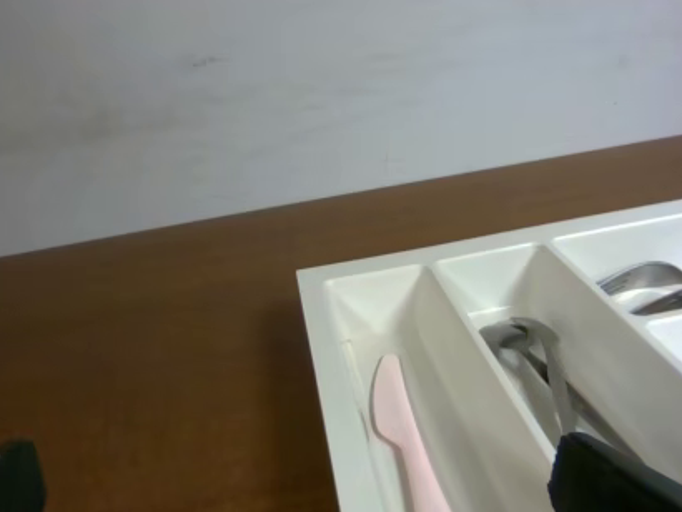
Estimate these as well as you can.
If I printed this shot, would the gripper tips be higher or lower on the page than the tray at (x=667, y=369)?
In the shot, the gripper tips appear lower than the tray at (x=667, y=369).
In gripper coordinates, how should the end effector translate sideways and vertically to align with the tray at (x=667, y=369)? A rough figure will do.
Shift 18cm to the right and 8cm down.
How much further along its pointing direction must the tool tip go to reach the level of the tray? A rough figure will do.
That'd be 14cm.
